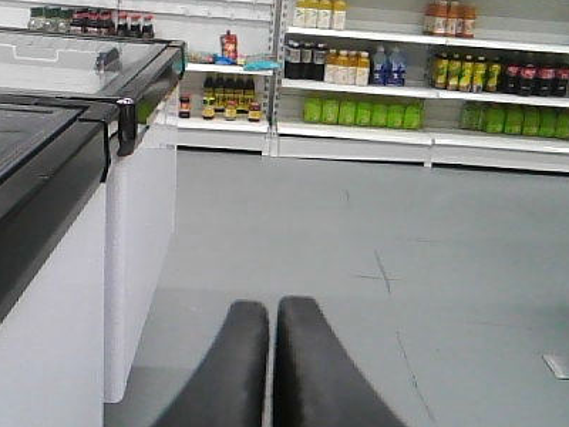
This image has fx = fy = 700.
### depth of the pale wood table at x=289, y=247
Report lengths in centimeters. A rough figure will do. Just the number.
not in frame

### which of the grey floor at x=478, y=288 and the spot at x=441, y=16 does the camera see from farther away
spot at x=441, y=16

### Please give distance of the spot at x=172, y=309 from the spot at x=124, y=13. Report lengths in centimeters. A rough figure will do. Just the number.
240

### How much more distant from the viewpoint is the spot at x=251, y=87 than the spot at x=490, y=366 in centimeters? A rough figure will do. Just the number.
203

